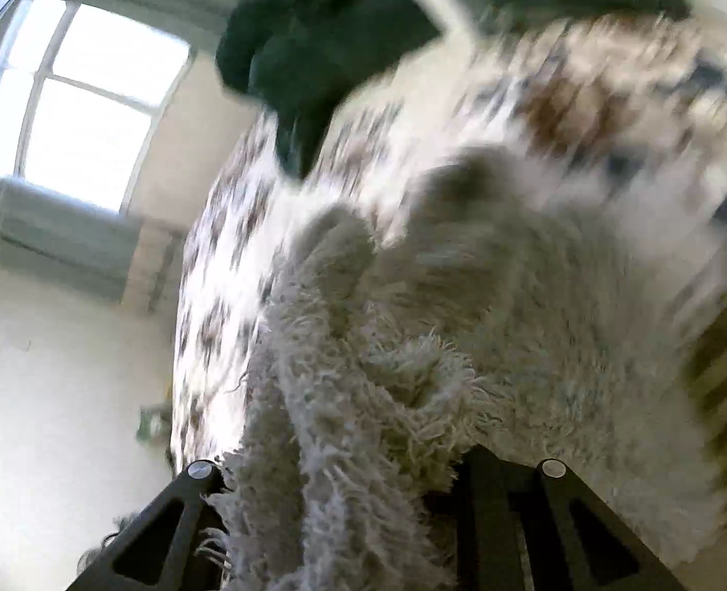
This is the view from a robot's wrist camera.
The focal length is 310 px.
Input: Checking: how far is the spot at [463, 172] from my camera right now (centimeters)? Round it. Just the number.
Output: 17
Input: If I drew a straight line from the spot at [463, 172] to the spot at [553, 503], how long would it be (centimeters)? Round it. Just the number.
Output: 17
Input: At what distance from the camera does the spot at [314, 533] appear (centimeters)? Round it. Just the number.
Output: 5
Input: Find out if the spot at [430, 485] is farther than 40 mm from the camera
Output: Yes.
